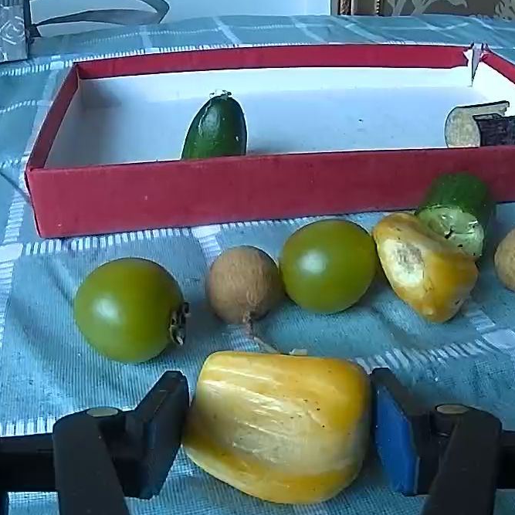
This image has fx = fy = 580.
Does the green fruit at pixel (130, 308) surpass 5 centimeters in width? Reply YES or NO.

NO

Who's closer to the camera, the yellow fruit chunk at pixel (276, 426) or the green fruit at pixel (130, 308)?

the yellow fruit chunk

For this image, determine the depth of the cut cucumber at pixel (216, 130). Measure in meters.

0.277 meters

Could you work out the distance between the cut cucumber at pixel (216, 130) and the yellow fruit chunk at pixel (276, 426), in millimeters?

179 millimeters

